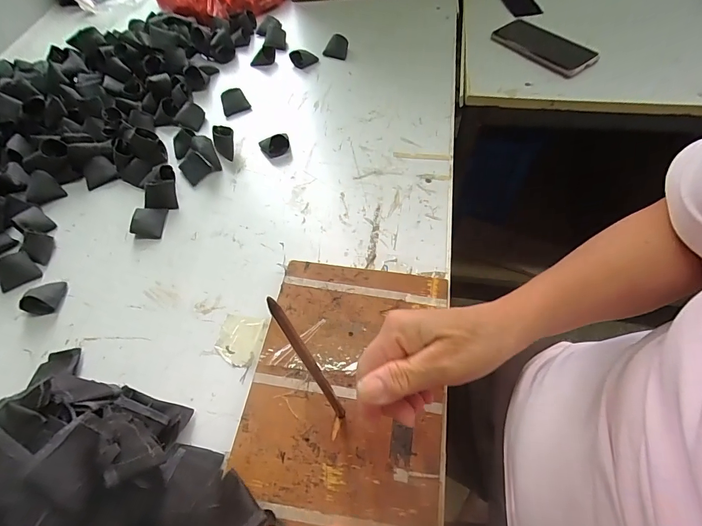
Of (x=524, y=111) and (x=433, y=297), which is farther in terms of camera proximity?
(x=524, y=111)

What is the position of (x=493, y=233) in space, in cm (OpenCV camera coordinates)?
(37.3, -7.7, 99.1)

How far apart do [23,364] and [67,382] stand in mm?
98

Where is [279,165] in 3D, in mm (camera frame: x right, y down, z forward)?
(-102, -140, 541)

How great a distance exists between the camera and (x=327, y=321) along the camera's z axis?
1.271ft

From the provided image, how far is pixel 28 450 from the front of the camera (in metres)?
0.27

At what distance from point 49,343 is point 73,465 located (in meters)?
0.19

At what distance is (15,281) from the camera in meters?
0.45

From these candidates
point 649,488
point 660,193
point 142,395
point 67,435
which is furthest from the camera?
point 660,193

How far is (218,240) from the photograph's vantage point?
18.62 inches

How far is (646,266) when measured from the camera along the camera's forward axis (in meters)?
0.28

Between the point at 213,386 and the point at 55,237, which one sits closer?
the point at 213,386

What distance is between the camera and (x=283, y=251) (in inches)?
17.98

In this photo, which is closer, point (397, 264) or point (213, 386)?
point (213, 386)

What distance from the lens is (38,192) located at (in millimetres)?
505

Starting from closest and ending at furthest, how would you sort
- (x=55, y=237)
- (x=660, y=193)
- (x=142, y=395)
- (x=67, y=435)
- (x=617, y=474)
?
(x=617, y=474) < (x=67, y=435) < (x=142, y=395) < (x=55, y=237) < (x=660, y=193)

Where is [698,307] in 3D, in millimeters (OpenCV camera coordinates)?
(222, 29, 243)

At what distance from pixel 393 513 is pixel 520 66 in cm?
67.0

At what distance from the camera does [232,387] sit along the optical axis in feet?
1.23

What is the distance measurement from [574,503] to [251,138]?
0.56 m

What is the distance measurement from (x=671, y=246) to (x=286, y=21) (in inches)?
30.85

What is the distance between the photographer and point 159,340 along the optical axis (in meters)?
0.40

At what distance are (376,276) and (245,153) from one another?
291 millimetres
